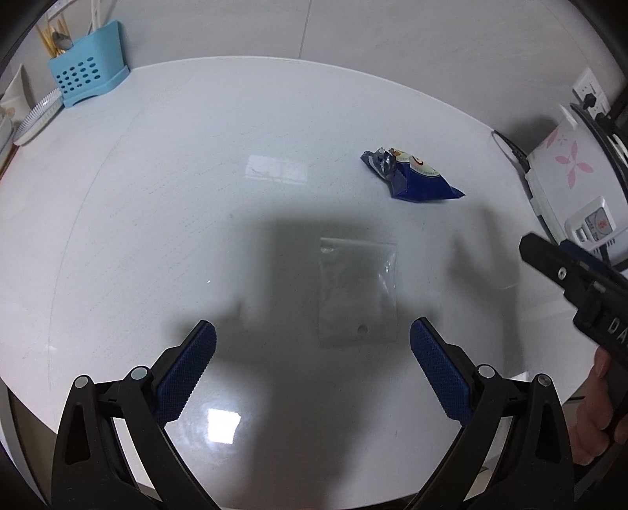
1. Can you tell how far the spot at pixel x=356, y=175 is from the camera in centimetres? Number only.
21.6
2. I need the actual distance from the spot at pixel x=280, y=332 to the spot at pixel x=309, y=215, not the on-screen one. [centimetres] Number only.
9.2
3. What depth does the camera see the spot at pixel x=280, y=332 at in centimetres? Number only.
15.6
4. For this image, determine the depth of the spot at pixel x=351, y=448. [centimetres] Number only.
13.2
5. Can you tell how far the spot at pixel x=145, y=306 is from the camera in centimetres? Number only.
14.3
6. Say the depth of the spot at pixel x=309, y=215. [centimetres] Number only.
19.1
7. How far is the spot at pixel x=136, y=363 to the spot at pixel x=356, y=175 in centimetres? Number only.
24.4
